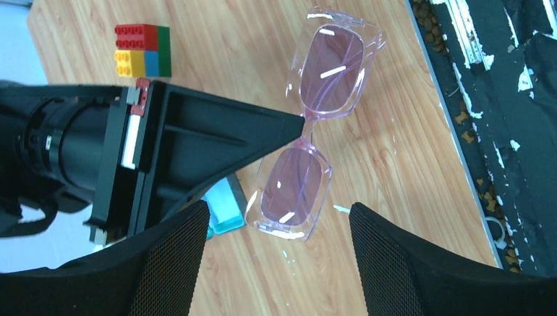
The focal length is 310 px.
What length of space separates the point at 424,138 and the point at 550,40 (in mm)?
97

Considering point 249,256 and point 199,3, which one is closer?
point 199,3

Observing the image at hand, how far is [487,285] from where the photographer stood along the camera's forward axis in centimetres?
4.9

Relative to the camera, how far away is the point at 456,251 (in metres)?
0.26

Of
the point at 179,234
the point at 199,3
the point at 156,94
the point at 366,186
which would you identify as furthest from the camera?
the point at 199,3

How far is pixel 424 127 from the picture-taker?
0.25 meters

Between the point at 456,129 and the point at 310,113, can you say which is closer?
the point at 310,113

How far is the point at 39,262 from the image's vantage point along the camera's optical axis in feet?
1.96

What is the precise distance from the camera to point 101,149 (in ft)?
0.58

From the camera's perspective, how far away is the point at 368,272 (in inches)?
4.50

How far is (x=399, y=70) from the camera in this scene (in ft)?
0.84

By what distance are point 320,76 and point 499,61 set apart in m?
0.14

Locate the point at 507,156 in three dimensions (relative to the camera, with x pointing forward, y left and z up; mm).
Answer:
(224, -166, 1)

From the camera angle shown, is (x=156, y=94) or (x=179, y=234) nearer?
(x=179, y=234)

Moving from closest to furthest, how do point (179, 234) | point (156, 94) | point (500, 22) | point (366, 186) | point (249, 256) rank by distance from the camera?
point (179, 234), point (156, 94), point (500, 22), point (366, 186), point (249, 256)

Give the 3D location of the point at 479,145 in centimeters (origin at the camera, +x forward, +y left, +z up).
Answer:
(23.4, -15.2, 1.0)

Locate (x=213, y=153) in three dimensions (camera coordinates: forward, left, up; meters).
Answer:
(0.187, 0.039, 0.003)

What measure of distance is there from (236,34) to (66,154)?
22.8cm

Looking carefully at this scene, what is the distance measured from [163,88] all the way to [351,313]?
0.30 meters

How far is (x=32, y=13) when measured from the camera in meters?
0.66

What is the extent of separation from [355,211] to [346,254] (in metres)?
0.20

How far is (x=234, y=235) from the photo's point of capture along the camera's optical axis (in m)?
0.42

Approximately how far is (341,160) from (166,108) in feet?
0.59
